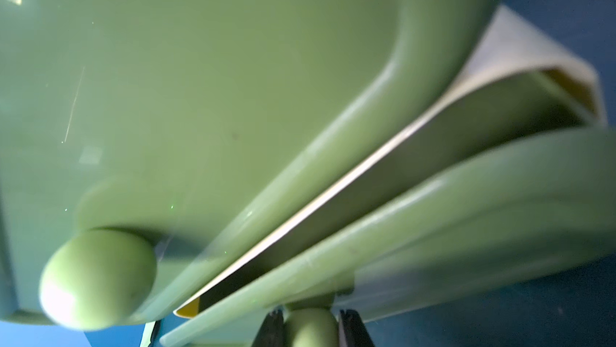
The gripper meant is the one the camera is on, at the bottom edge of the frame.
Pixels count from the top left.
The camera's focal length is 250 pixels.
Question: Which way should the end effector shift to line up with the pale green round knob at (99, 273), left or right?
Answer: left

